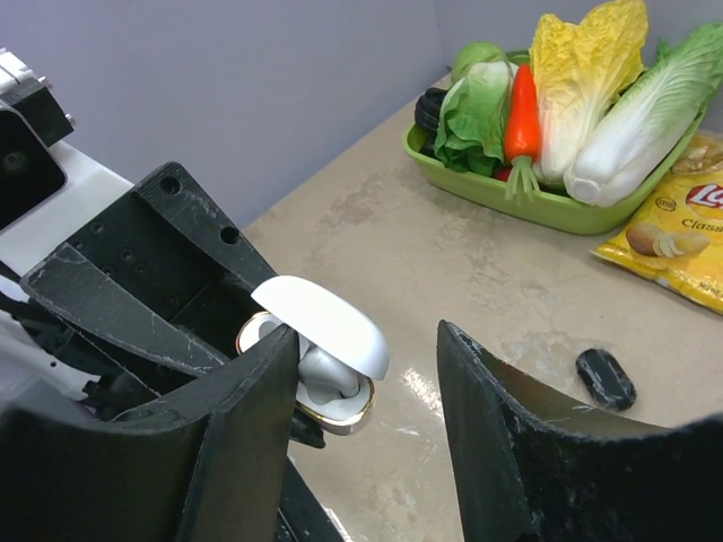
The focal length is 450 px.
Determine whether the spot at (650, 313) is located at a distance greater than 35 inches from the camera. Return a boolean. false
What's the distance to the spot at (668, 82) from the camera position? about 0.474 meters
